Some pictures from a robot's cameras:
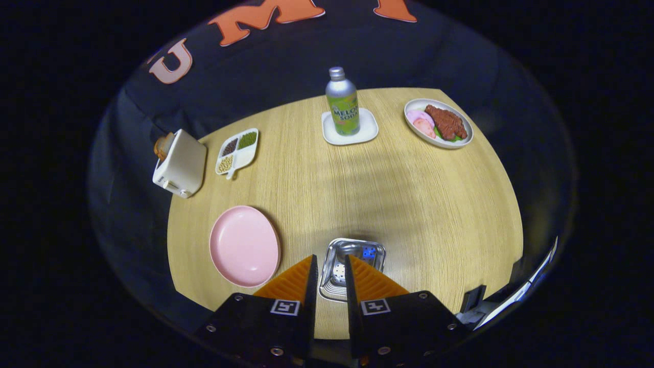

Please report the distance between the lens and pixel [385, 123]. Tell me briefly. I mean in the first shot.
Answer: The camera is 39.2 cm from pixel [385, 123].
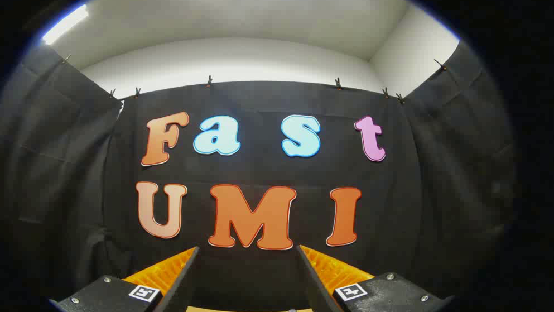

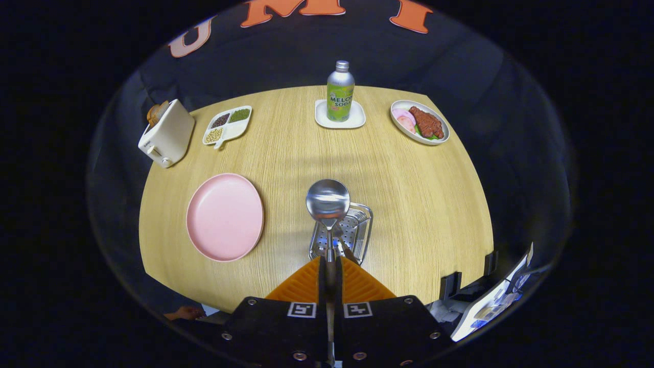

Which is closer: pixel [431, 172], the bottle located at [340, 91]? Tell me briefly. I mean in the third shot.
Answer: The bottle located at [340, 91] is nearer the lens.
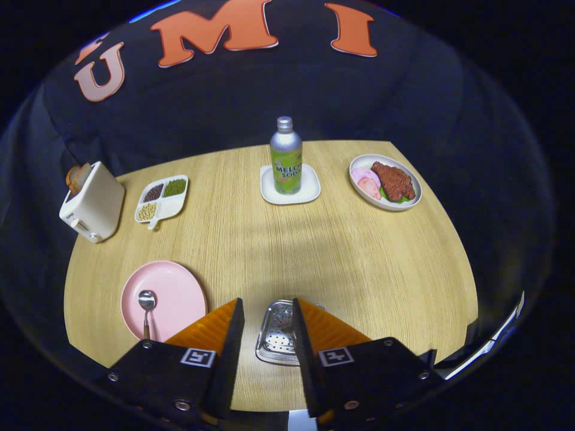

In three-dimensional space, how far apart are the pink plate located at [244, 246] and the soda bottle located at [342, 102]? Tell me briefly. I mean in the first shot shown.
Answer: That's roughly 39.9 cm.
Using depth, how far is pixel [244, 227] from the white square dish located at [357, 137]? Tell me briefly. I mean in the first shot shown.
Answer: Looks like 35.9 cm.
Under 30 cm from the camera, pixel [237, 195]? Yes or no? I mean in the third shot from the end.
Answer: No.
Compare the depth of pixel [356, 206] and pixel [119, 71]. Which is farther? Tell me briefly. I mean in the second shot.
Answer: Pixel [119, 71].
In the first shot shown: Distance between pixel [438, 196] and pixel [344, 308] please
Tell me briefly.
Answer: Around 31.1 cm.
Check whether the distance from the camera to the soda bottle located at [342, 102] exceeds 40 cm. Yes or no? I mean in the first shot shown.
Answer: No.
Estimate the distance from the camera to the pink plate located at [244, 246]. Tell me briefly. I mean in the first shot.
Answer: About 31.6 cm from the camera.
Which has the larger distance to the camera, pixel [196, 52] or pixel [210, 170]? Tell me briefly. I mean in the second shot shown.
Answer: Pixel [196, 52], it's more distant.
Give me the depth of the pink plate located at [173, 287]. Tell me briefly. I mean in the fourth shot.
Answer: Depth: 30.0 cm.
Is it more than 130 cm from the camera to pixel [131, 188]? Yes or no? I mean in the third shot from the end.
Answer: No.
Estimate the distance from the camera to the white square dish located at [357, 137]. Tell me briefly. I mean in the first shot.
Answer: Looks like 38.6 cm.
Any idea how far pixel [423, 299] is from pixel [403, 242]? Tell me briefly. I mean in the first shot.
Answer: Around 22.5 cm.
